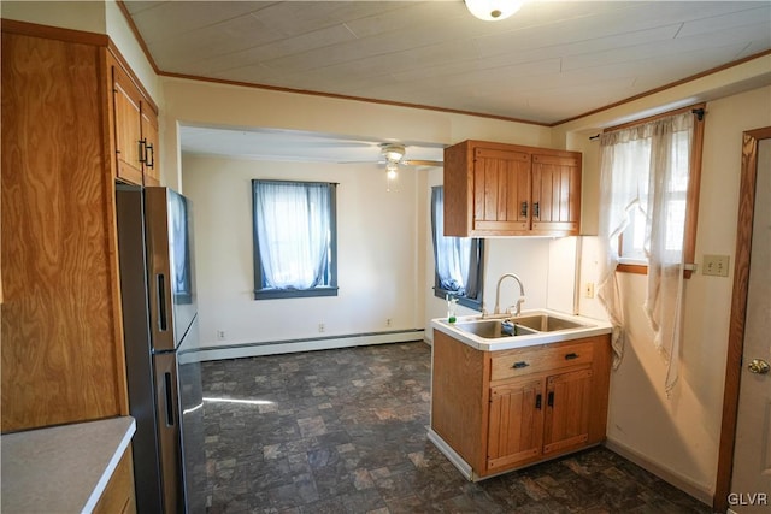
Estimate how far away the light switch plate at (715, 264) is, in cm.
207.2
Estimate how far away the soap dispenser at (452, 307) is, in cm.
277.5
